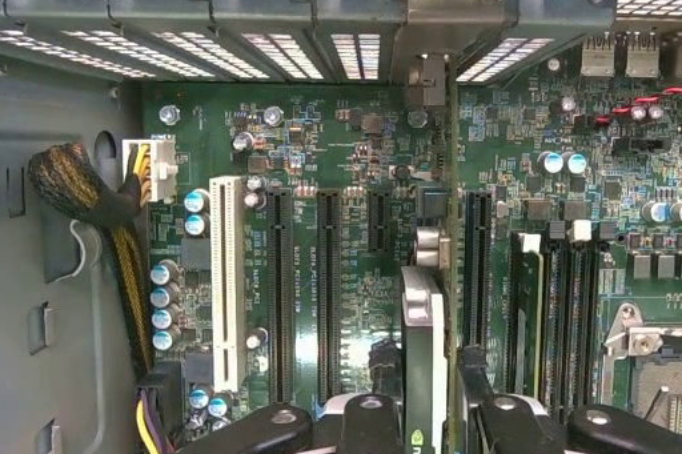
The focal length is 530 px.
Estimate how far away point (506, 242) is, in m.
0.22
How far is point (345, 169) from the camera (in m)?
0.22
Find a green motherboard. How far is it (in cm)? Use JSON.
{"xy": [348, 266], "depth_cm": 21.9}
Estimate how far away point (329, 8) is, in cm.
10.5
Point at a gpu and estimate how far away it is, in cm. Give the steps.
Location: (428, 386)
Endpoints: (405, 386), (447, 385)
Span in the image = √((447 − 405)² + (386 − 385)²) = 42 px
Real span ≈ 1.1 cm
Distance = focal length × real span ÷ span in the image = 530 × 1.1 ÷ 42 = 13.9 cm
